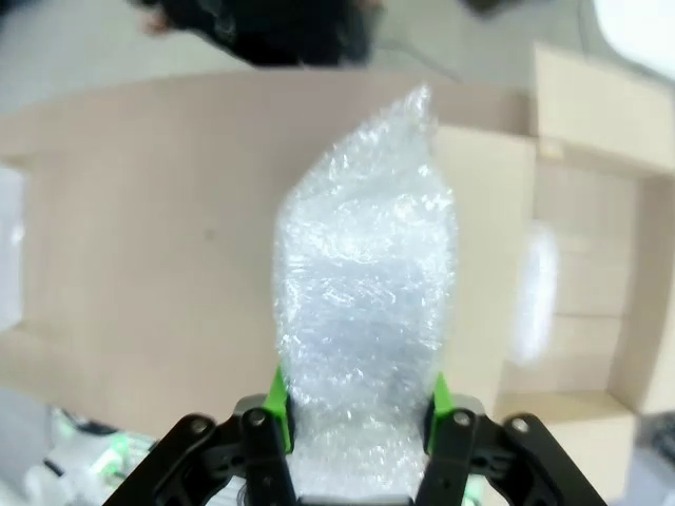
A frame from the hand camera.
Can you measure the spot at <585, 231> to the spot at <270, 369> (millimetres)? About 502 millimetres.
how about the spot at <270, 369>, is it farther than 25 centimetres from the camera Yes.
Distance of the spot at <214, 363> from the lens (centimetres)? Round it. About 54 centimetres.
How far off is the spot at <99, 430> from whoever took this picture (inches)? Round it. About 28 inches.
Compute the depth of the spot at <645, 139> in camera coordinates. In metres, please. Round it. About 0.35 metres.
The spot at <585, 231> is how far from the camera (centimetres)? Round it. About 47 centimetres.
